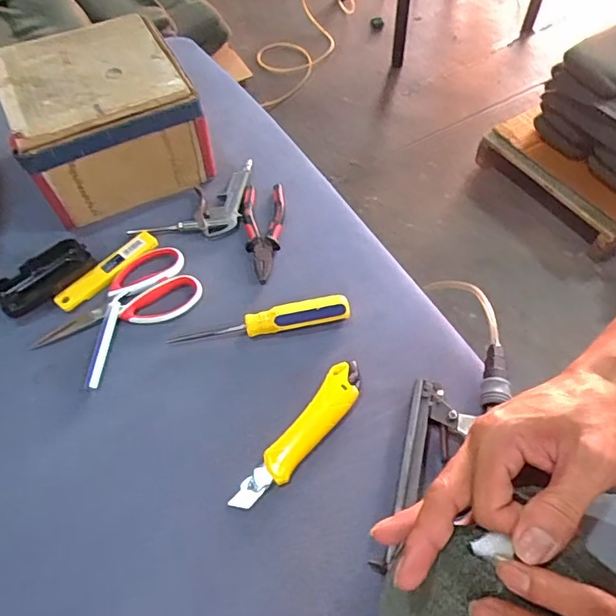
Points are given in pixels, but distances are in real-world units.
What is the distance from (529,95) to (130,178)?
1827 mm

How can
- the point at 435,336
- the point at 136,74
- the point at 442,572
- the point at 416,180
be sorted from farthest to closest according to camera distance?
the point at 416,180 → the point at 136,74 → the point at 435,336 → the point at 442,572

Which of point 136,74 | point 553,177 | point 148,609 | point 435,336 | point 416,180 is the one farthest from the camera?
point 416,180

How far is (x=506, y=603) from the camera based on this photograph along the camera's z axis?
0.822ft

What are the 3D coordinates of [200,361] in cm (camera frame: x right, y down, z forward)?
(-11.6, 5.8, 54.4)

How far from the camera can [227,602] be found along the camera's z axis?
1.429ft

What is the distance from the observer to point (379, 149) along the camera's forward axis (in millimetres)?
1796

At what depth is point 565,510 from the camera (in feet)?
0.818

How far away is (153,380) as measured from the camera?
530 mm

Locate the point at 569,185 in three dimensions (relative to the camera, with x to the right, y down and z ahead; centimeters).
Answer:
(74.2, -34.7, 143.4)

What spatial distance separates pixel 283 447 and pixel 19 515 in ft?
0.860

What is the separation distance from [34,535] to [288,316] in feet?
1.060

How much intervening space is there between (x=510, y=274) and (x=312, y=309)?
1.105m

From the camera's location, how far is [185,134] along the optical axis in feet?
2.056

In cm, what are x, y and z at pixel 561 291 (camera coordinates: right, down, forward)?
(73.2, -4.6, 145.9)

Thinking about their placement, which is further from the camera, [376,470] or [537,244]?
[537,244]

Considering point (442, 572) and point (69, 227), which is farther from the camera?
point (69, 227)

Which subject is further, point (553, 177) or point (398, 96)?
point (398, 96)

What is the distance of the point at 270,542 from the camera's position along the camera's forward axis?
0.447m

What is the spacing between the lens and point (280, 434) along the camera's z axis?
499 millimetres

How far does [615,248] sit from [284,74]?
1.476 m

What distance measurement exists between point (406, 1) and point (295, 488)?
2.182 metres

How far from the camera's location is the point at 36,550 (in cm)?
47.5
